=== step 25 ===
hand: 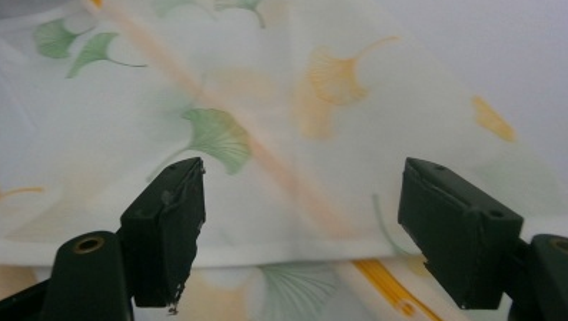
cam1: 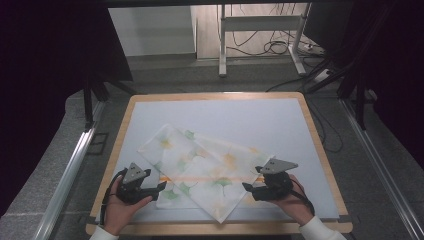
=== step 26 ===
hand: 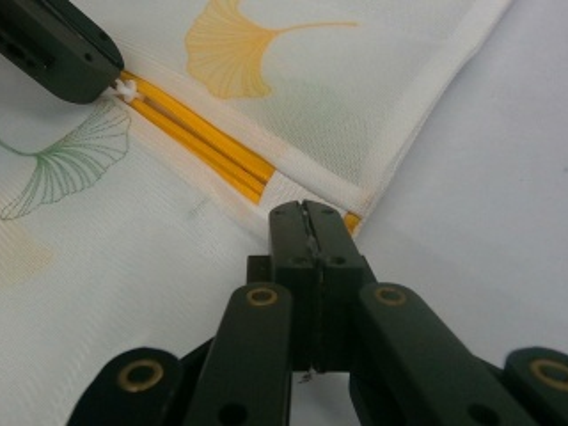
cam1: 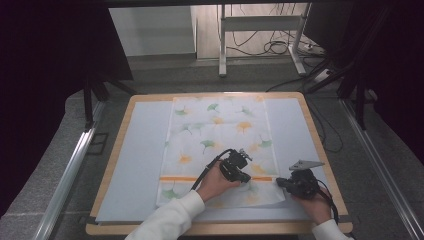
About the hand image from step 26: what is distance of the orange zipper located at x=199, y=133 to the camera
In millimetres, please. 131
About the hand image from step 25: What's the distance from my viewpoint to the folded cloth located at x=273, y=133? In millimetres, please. 191
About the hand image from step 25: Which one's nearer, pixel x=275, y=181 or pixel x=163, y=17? pixel x=275, y=181
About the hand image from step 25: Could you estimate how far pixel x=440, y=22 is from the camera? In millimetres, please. 269
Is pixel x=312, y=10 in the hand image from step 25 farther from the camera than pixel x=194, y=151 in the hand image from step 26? yes
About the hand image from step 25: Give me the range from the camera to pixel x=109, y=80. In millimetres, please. 222
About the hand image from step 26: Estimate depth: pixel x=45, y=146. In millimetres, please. 139
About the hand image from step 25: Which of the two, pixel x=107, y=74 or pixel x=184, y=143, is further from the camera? pixel x=107, y=74
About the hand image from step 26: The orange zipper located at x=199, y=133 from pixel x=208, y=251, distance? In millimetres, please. 41
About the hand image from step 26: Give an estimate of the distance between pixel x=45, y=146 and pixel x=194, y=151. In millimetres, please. 59
